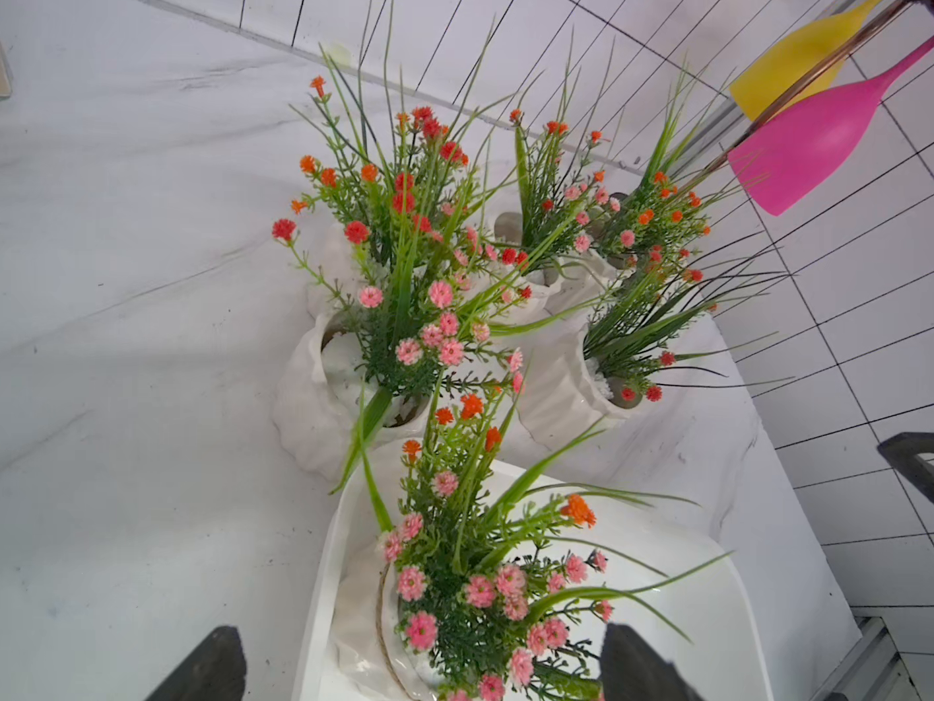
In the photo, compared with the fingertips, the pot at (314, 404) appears higher.
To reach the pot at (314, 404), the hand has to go left.
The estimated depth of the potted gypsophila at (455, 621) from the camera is 0.17 meters.
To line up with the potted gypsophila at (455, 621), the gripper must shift right.
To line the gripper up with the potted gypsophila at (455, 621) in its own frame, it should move 0.02 meters right and 0.06 meters down.
